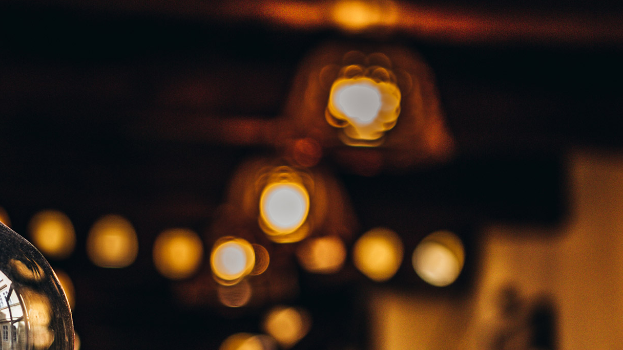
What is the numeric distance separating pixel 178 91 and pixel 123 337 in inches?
357

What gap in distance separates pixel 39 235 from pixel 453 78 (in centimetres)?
364

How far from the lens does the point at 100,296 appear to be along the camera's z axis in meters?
12.1

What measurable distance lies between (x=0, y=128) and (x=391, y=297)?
4586 mm

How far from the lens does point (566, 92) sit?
650 cm

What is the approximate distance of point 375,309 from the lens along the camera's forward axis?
1076 centimetres

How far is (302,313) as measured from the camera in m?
11.9

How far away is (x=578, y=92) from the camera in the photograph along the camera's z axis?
6.51 meters

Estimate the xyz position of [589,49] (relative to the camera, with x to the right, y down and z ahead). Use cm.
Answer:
(121, -55, 606)

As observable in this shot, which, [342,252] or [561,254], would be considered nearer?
[342,252]

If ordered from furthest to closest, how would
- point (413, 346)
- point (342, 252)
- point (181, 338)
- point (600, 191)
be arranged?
point (181, 338)
point (413, 346)
point (600, 191)
point (342, 252)

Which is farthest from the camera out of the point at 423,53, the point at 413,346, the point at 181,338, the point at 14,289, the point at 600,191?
the point at 181,338

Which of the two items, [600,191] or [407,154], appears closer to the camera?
[407,154]

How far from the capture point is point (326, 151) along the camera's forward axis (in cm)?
446

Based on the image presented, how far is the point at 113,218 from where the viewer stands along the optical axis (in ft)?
30.0

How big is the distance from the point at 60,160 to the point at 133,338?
737 centimetres

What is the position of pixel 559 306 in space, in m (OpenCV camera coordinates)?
(1.46, 0.78, 8.12)

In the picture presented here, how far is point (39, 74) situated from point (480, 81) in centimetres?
206

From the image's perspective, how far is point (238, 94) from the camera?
20.2ft

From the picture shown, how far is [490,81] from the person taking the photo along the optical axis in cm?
644

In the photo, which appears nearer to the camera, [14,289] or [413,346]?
[14,289]

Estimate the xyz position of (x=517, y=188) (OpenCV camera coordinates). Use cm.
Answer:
(120, 8, 804)

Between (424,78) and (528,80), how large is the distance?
2480mm
